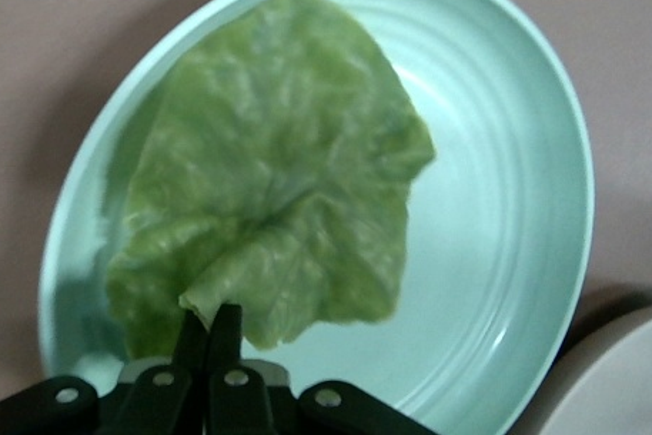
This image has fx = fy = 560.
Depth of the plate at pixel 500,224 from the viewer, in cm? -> 21.7 cm.
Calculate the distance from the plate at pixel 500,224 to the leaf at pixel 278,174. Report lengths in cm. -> 10.7 cm.
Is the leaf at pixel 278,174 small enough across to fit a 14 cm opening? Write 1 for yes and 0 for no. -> 1
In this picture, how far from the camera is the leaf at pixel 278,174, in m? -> 0.164 m.
